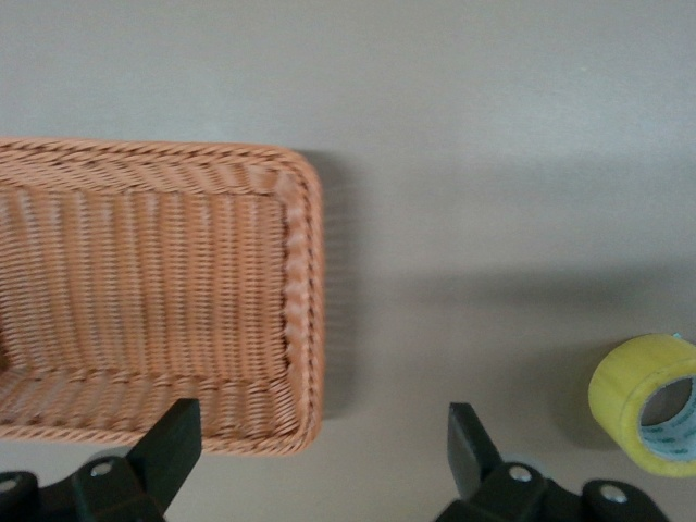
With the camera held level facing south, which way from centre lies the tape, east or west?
West
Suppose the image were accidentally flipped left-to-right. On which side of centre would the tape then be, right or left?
Left
